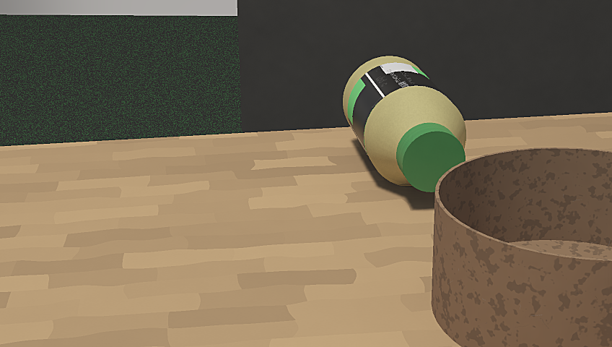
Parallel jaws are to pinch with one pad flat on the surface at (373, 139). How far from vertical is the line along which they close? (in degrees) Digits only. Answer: 83
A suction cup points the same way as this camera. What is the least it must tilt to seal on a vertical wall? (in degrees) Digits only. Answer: 21
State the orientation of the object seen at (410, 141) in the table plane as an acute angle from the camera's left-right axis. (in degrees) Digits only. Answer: 82
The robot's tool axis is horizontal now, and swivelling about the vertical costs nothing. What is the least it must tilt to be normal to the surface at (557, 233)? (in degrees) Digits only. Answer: 0
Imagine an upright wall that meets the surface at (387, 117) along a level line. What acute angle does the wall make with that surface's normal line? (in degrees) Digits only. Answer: 55
